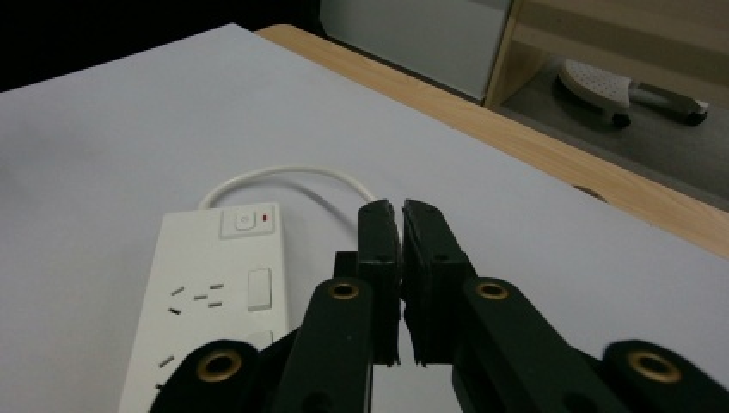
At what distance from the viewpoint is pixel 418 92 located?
1.622 feet

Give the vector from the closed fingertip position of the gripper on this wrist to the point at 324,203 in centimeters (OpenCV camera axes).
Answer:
(-4.3, -0.8, 20.6)

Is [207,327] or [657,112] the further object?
[657,112]

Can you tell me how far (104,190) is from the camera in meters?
0.320

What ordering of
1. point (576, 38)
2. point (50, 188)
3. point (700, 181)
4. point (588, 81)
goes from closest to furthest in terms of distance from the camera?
point (50, 188), point (576, 38), point (700, 181), point (588, 81)

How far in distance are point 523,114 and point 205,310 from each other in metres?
1.606

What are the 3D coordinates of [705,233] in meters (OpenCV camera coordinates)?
(0.310, 0.025, 0.336)

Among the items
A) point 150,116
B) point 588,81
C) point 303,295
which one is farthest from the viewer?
point 588,81

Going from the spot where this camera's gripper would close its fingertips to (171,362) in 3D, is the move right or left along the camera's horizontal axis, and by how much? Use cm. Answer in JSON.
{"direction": "left", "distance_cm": 11.2}

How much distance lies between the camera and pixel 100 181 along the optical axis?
327 millimetres

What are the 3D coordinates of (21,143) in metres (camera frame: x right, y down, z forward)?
(-0.332, -0.061, 0.360)

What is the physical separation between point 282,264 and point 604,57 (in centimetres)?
133.3

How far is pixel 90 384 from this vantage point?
21.2 centimetres

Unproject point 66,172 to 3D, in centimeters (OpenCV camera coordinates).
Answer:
(-26.8, -3.0, 33.3)

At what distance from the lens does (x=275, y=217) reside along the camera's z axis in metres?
0.274

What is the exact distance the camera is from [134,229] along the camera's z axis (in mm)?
291

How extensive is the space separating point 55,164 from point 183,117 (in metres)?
0.121

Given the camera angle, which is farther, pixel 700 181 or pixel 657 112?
pixel 657 112

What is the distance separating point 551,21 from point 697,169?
2.551 ft

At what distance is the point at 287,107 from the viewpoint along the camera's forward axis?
421 millimetres

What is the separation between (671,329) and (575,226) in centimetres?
9.5

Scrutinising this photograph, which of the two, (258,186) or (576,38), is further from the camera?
(576,38)

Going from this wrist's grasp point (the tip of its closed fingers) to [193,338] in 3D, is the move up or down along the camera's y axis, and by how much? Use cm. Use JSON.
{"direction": "down", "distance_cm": 6.7}

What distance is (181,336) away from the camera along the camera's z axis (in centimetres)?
20.8

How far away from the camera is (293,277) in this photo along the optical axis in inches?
10.51

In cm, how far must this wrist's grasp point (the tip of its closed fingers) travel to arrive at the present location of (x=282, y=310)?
13.6

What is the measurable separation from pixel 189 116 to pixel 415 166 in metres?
0.249
